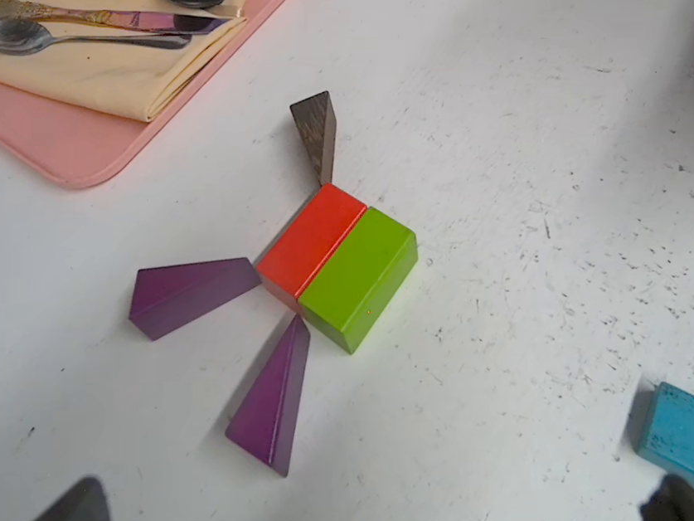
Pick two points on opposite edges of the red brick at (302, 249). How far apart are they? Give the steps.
Actual size ≈ 6.2 cm
Edge pixels: (274, 293), (342, 190)
Size in pixels = sqrt((342 - 274)^2 + (293 - 190)^2) = 123 px
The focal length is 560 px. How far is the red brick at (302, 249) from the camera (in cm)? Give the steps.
Distance = focal length * actual size / size in pixels = 560 * 6.2 / 123 = 28.2 cm
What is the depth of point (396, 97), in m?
0.376
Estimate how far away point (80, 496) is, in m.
0.087
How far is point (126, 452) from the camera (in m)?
0.273
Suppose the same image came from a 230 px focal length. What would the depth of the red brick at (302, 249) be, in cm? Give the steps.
Distance = focal length * actual size / size in pixels = 230 * 6.2 / 123 = 11.6 cm
